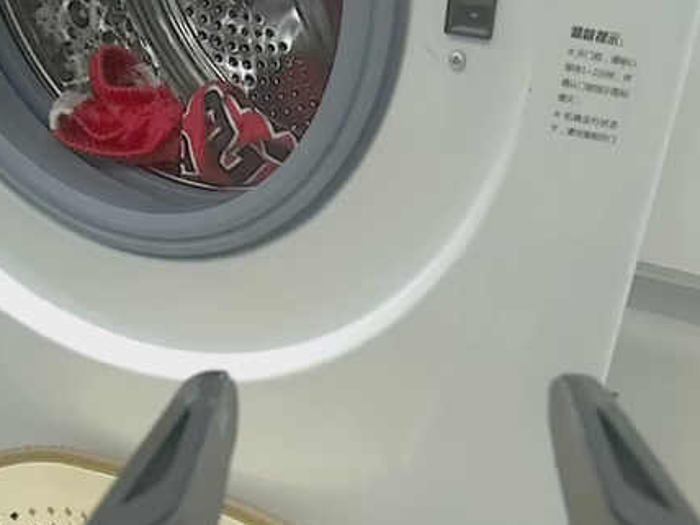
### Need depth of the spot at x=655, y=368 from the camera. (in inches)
The spot at x=655, y=368 sits about 36.6 in away.

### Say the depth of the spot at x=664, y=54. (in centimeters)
It's about 31.3 cm away.

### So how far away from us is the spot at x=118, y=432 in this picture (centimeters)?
Close to 53.6 cm.

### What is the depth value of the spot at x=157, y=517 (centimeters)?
The depth is 7.3 cm.

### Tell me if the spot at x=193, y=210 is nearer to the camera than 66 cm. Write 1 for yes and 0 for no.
1

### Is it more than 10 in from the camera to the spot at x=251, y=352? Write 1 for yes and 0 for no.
1

